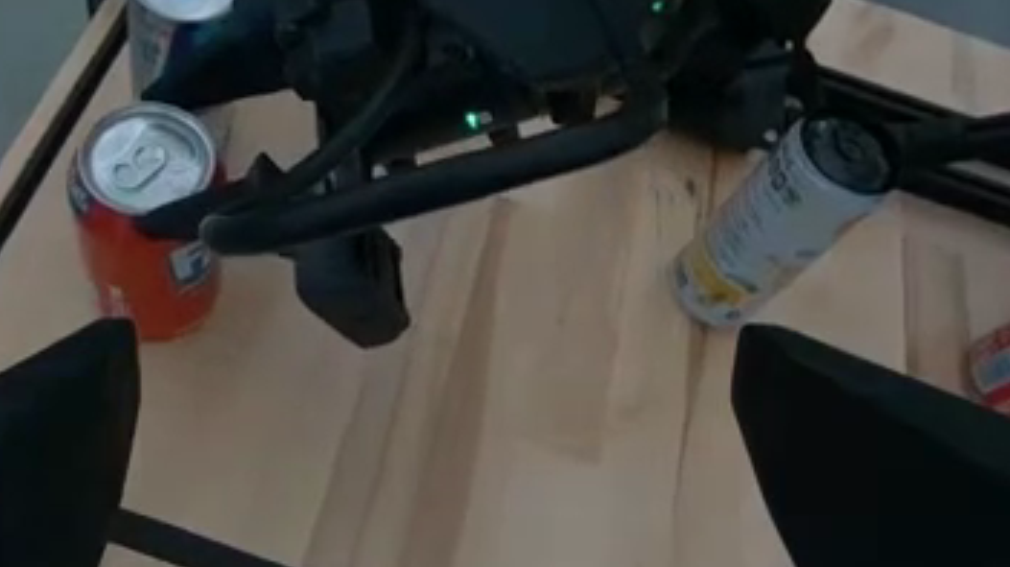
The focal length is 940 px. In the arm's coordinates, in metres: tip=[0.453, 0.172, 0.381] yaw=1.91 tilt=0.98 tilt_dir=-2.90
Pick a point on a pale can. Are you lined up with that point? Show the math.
Pale can: at (821, 179)
Spot straight below the gripper: below the picture
Error right in the picture: about 0.236 m
Error up in the picture: about 0.226 m
Picture right, in the arm's axes = (cos(yaw), sin(yaw)) = (cos(1.91), sin(1.91)) = (-0.333, 0.943)
Picture up, in the arm's axes = (-sin(yaw), cos(yaw)) = (-0.943, -0.333)
Move = error right * picture right + error up * picture up = 0.236 * (-0.333, 0.943) + 0.226 * (-0.943, -0.333) = (-0.292, 0.147) m
Goal = tip + move = (0.453, 0.172) + (-0.292, 0.147) = (0.161, 0.319) m
Distance to move = sqrt((-0.292)^2 + 0.147^2) = 0.327 m
Lined up (within 0.02 m)? 0.327 >= 0.02, so no
